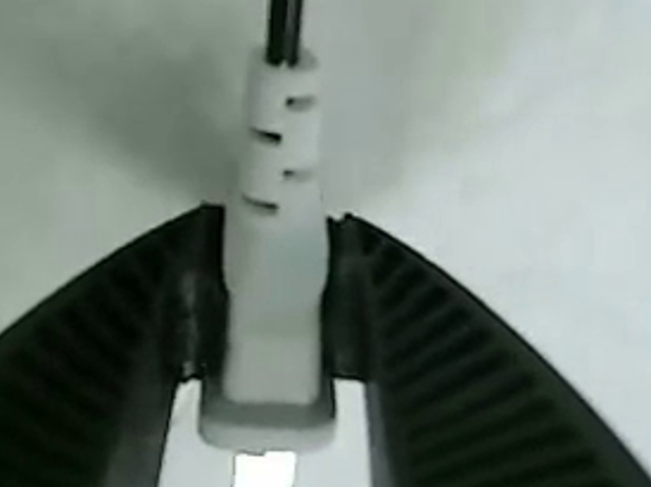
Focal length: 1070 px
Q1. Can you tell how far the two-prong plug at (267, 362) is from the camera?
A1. 122 millimetres.

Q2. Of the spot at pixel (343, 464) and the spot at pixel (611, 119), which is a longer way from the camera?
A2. The spot at pixel (343, 464).

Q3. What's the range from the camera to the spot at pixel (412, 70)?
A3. 126 millimetres.

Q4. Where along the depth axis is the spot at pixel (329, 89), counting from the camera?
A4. 127 millimetres.

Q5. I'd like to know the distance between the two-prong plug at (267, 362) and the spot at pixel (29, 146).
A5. 40 millimetres.

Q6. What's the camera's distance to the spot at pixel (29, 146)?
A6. 131 millimetres.

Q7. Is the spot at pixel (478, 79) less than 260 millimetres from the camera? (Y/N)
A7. Y.

